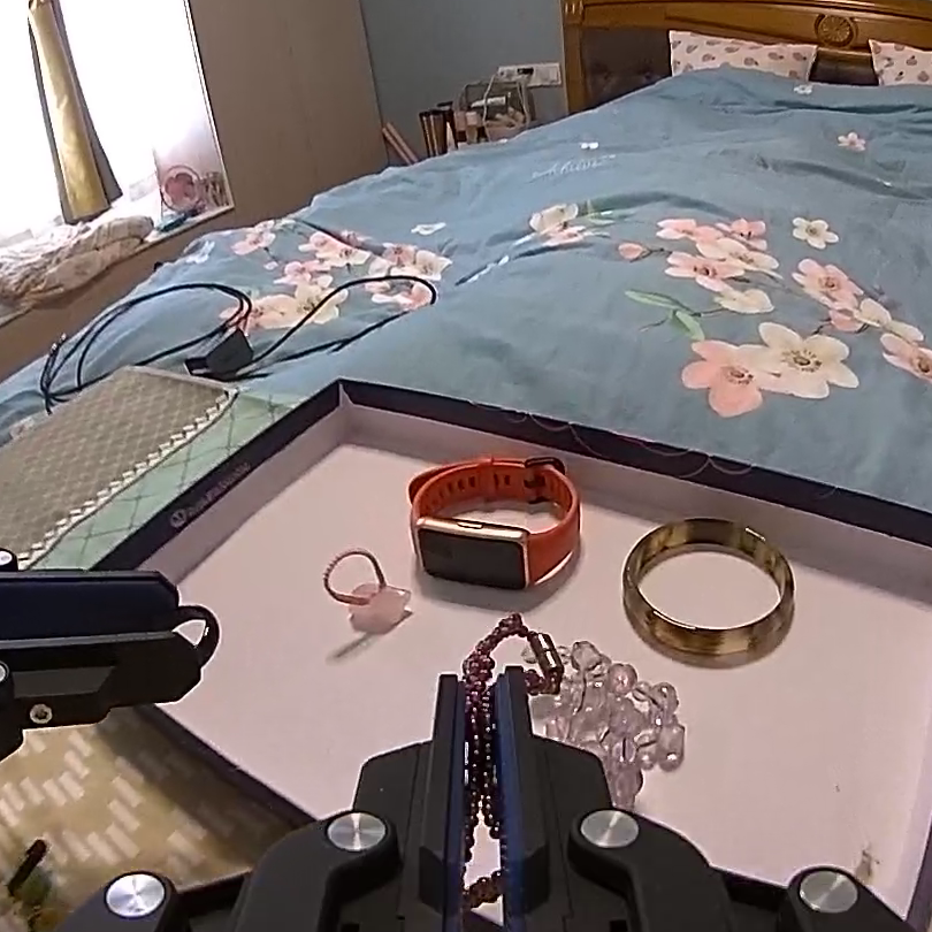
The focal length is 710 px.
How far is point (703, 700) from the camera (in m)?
0.211
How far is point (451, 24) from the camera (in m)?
2.201
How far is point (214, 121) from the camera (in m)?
2.058
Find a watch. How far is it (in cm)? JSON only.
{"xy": [479, 552], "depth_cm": 25.5}
